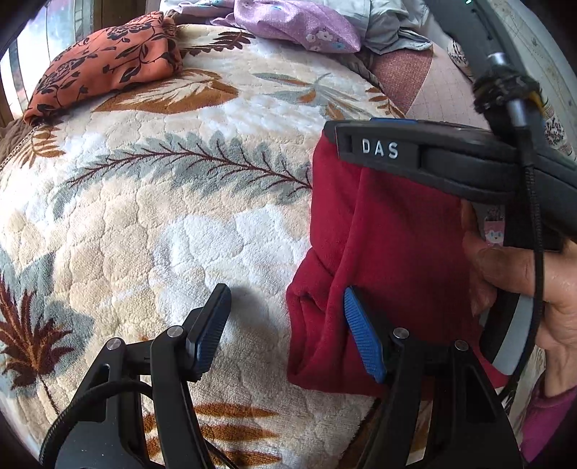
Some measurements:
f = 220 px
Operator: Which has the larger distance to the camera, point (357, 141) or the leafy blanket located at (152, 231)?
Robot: the leafy blanket located at (152, 231)
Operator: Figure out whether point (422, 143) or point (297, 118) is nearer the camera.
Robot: point (422, 143)
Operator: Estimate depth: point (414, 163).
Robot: 6.3 cm
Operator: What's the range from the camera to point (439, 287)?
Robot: 11.6 cm
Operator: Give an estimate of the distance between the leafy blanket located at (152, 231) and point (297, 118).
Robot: 17.7 cm
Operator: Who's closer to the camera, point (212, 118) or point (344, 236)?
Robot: point (344, 236)
